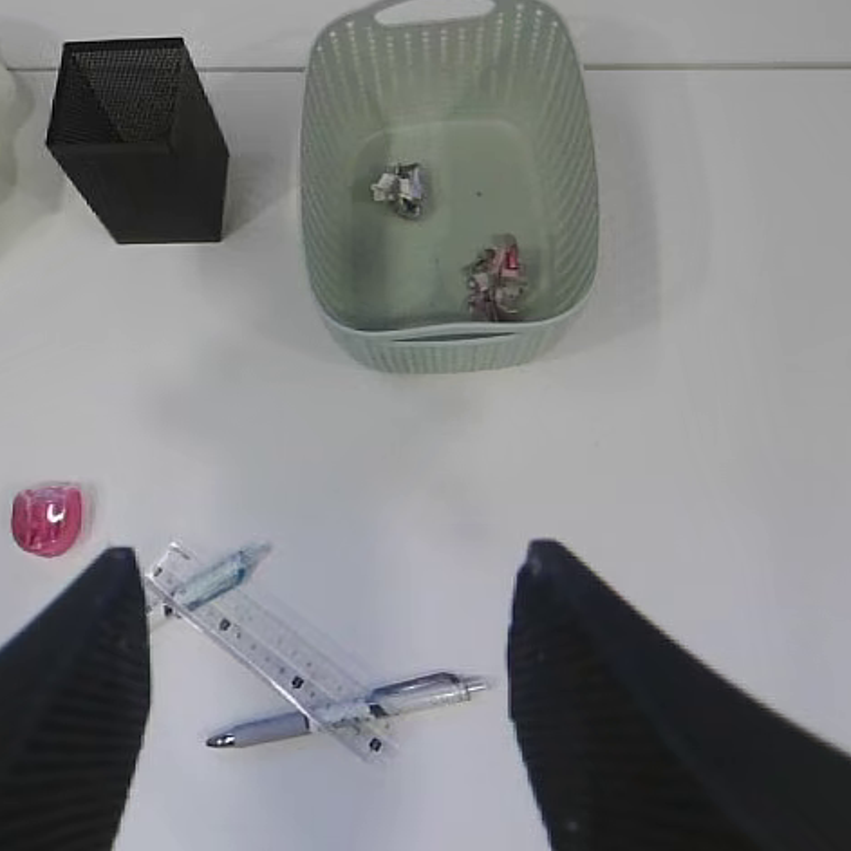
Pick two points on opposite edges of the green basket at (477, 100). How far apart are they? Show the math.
Real size ≈ 16.1 cm
Opposite edges: (300, 178), (595, 178)
Size in pixels = 595 - 300 = 295 px
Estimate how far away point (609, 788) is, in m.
0.084
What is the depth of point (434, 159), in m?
0.574
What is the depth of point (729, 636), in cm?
45.3
